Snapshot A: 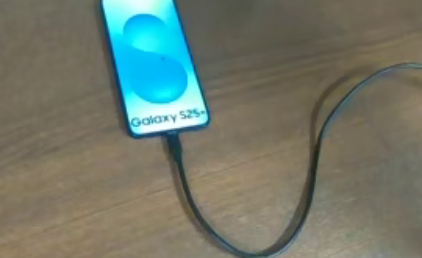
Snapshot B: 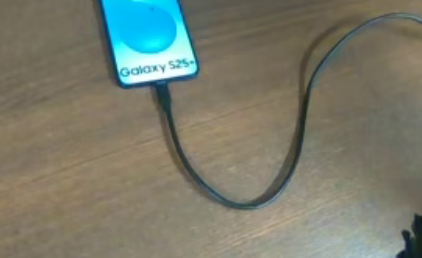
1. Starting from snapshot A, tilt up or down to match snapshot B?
Down.
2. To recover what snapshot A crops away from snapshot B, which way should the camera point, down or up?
Down.
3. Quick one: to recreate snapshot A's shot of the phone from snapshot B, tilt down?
No.
